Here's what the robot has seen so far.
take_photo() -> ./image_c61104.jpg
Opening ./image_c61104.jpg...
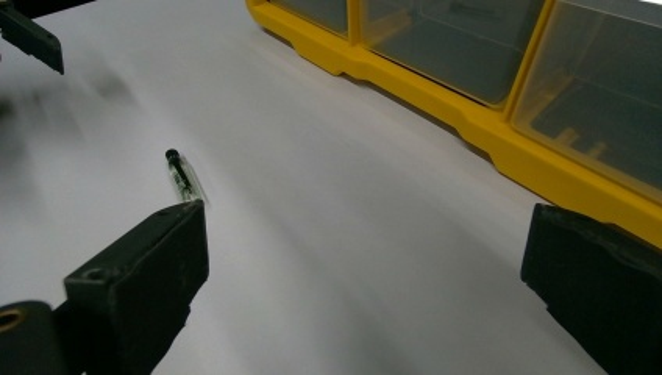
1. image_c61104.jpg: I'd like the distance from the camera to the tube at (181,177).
8.1 inches
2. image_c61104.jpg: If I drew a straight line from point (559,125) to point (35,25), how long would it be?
12.7 inches
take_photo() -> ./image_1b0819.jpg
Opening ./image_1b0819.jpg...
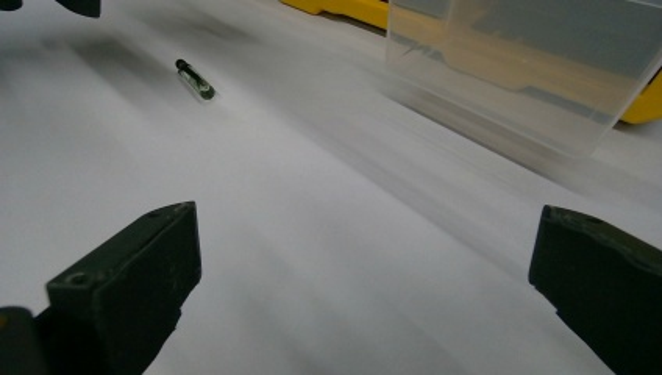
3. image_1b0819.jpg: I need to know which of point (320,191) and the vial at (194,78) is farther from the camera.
the vial at (194,78)
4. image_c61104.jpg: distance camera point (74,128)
10.3 inches
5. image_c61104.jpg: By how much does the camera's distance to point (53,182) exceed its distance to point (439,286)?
2.8 inches
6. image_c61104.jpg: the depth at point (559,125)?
6.2 inches
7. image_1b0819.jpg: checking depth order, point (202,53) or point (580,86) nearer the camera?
point (580,86)
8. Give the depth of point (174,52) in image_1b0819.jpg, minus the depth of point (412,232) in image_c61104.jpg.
4.3 inches
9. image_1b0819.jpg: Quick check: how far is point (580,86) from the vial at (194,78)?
9.6 inches
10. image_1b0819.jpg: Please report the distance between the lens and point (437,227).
6.3 inches
